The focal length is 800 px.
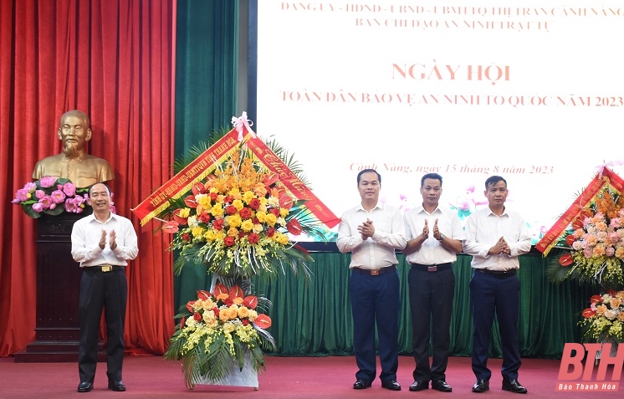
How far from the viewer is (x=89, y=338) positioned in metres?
4.64

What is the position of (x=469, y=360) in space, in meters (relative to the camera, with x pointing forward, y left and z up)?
(6.43, -1.27, -1.30)

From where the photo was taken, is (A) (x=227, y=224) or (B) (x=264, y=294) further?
(B) (x=264, y=294)

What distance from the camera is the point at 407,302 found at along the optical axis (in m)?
6.57

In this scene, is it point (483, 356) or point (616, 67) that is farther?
point (616, 67)

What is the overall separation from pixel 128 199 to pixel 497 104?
122 inches

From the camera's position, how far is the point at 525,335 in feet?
21.6

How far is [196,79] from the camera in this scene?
21.7 ft

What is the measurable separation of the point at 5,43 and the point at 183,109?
4.97 ft

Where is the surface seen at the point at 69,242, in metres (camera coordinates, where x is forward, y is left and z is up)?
(6.01, 1.83, -0.32)

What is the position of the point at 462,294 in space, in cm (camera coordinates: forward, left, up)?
(659, -124, -78)

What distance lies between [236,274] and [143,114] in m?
2.26

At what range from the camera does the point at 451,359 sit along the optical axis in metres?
6.46

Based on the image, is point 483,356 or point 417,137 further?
point 417,137

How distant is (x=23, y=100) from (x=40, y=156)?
1.62ft

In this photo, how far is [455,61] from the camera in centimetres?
648

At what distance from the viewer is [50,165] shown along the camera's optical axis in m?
6.14

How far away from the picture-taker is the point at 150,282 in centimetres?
644

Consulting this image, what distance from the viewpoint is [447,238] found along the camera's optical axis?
15.6ft

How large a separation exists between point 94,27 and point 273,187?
262 cm

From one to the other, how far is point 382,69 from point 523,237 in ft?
7.21
